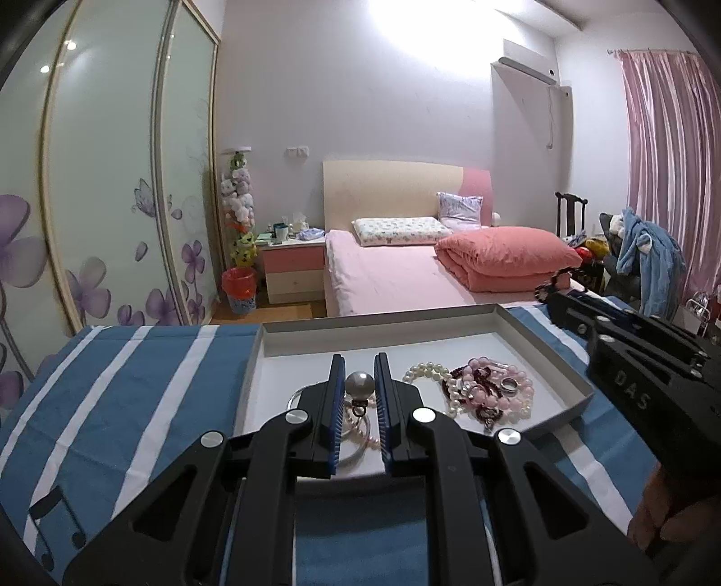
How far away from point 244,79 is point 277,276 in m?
1.638

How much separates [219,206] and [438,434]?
87.34 inches

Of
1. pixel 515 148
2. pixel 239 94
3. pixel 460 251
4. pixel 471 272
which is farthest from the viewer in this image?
pixel 515 148

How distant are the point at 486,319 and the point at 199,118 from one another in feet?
6.877

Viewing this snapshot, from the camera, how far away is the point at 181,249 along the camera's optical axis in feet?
4.501

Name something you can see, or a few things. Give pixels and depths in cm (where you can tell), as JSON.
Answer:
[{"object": "silver ball pendant", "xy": [359, 384], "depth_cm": 11.4}, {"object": "ring", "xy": [510, 384]}, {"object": "striped cloth", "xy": [135, 383], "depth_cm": 23.8}, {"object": "grey tray", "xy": [559, 361], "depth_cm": 24.3}]

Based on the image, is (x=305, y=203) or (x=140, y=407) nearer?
(x=140, y=407)

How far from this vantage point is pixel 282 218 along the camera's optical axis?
2.072 meters

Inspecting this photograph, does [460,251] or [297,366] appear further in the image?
[460,251]

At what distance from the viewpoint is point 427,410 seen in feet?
0.257

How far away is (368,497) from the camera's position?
0.518 ft

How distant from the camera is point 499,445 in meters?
0.061

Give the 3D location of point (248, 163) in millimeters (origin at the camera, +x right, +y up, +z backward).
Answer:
(-860, 992, -1857)

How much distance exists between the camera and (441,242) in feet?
4.953

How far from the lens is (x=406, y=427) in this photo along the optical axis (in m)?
0.076

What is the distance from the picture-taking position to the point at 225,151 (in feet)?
5.666

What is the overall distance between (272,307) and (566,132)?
3.475 metres

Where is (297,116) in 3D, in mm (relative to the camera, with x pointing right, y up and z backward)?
(-474, 1342, -1782)
